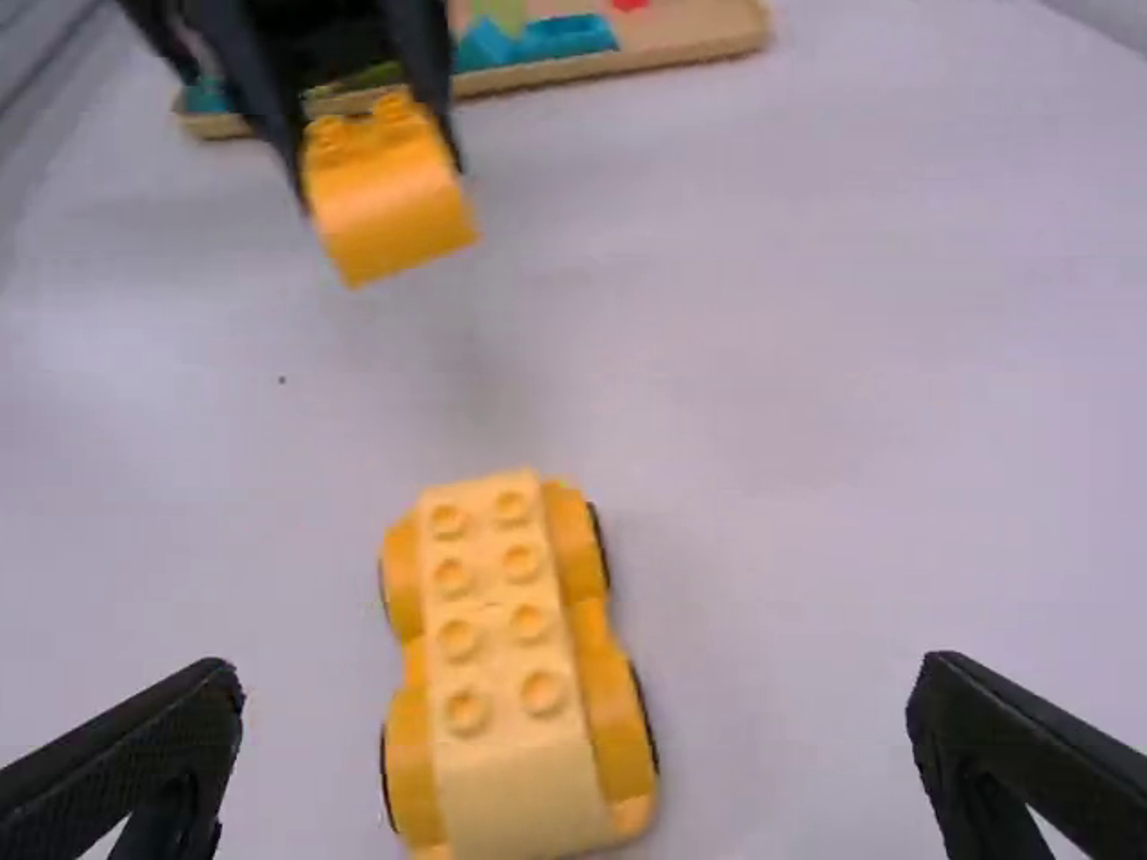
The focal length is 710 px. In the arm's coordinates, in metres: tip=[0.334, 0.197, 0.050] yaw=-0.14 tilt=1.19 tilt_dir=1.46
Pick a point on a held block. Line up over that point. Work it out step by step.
Held block: pixel (386, 196)
Where the gripper would land: (604, 817)
Gap right in the picture ≈ -0.041 m
Gap up in the picture ≈ 0.103 m
Picture right, in the arm's axes = (cos(yaw), sin(yaw)) = (cos(-0.14), sin(-0.14)) = (0.990, -0.140)
Picture up, in the arm's axes = (-sin(yaw), cos(yaw)) = (0.140, 0.990)
Move = gap right · picture right + gap up · picture up = -0.041 · (0.990, -0.140) + 0.103 · (0.140, 0.990) = (-0.026, 0.108) m
New position = tip + move = (0.334, 0.197) + (-0.026, 0.108) = (0.308, 0.305) m
Length of the move = √((-0.026)² + 0.108²) = 0.111 m
Already lined up (within 0.02 m)? 0.111 ≥ 0.02, so no
